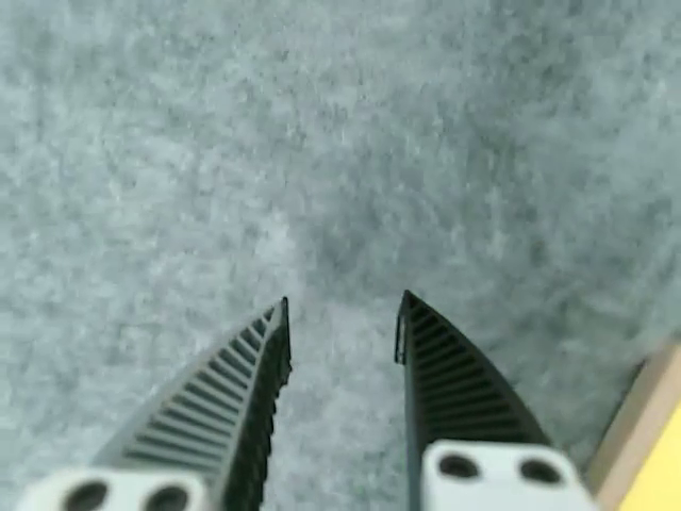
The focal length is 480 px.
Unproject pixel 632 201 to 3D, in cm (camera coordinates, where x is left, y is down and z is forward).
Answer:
(-9.3, -1.8, 15.2)

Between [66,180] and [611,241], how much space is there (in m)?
0.17

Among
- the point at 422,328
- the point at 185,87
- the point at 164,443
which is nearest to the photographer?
the point at 164,443

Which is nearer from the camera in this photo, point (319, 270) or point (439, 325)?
point (439, 325)

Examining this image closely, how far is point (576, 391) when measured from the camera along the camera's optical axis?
0.17m

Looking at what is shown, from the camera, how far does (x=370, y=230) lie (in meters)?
0.15

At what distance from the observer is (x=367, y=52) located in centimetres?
13.7

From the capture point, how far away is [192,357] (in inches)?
6.07

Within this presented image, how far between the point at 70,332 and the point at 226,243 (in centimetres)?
5.7

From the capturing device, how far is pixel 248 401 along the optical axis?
9.2 cm

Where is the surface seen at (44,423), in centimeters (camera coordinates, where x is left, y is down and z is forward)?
(9.6, 5.4, 15.6)

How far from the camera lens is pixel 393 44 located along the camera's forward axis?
137mm

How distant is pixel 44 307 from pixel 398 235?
11.1 centimetres

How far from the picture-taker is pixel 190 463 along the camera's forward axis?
0.08 meters

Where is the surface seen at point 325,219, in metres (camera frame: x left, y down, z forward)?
(0.004, -0.012, 0.146)

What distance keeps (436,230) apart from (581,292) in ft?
0.17

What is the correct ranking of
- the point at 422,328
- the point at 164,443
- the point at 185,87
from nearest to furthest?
1. the point at 164,443
2. the point at 422,328
3. the point at 185,87

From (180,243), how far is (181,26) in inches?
2.39

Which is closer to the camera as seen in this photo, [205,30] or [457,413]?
[457,413]

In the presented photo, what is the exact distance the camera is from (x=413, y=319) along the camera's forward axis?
118mm

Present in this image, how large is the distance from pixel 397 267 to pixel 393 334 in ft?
0.07

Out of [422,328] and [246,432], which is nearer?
[246,432]

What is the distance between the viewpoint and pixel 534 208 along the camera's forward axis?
150mm
